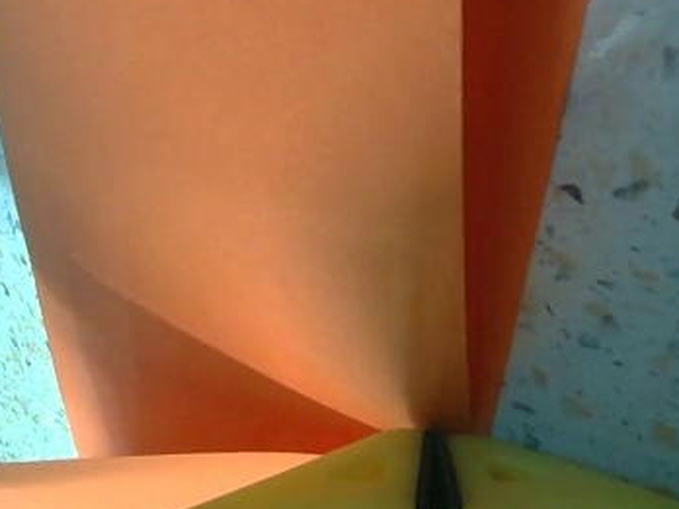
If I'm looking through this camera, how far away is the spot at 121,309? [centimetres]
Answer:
About 13.6 cm from the camera.
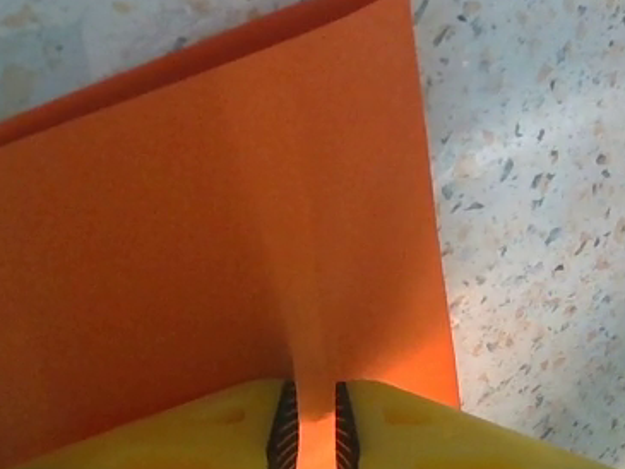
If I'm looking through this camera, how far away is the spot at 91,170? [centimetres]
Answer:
About 6.4 cm from the camera.
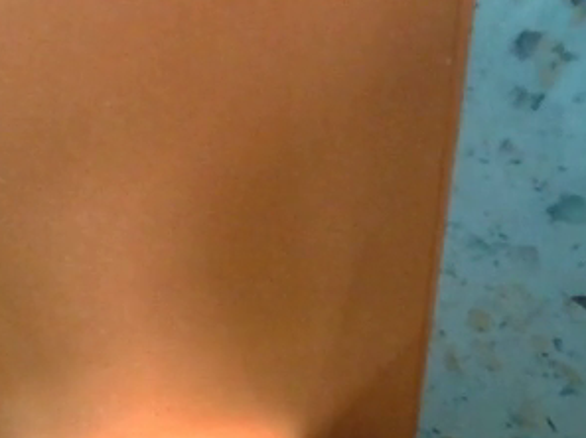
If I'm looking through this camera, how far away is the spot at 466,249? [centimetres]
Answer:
About 6.9 cm from the camera.
